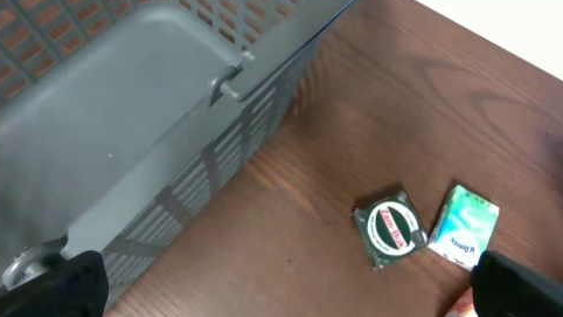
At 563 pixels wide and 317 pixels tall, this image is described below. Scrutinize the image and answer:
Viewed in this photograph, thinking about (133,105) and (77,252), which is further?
(133,105)

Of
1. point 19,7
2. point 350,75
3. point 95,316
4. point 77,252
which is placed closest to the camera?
point 95,316

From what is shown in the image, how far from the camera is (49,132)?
426mm

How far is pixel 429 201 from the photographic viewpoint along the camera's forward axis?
43.9 cm

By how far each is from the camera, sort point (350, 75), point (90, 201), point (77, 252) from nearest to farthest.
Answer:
point (77, 252)
point (90, 201)
point (350, 75)

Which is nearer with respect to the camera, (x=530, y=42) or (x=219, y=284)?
(x=219, y=284)

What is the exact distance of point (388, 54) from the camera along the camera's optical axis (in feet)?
1.652

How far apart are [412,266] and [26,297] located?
1.313 feet

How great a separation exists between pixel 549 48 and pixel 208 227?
0.491 metres

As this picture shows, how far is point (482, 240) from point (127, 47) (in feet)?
1.531

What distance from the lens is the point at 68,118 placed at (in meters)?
0.433

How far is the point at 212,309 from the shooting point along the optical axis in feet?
1.270

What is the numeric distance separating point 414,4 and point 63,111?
48.5 centimetres

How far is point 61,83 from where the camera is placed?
1.461 feet

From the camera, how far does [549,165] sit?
46.5 centimetres

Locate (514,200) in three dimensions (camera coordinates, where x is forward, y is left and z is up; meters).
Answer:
(0.447, -0.278, -0.050)

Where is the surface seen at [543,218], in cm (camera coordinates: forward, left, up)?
(44.2, -31.0, -7.0)

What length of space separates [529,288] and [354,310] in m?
0.350

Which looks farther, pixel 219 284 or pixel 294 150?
pixel 294 150

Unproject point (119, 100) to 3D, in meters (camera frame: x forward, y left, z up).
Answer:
(0.445, 0.190, 0.069)

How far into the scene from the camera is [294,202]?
0.428 meters

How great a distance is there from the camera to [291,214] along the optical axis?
423 millimetres

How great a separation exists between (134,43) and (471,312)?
484 millimetres
